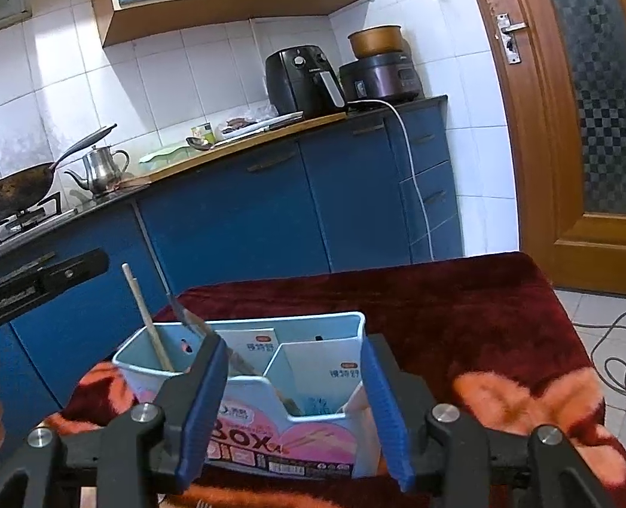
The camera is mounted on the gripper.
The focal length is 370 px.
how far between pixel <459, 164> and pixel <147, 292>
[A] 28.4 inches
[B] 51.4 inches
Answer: [B]
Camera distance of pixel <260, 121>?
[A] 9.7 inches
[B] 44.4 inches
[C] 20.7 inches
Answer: [B]
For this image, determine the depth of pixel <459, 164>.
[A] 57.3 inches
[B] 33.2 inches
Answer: [A]
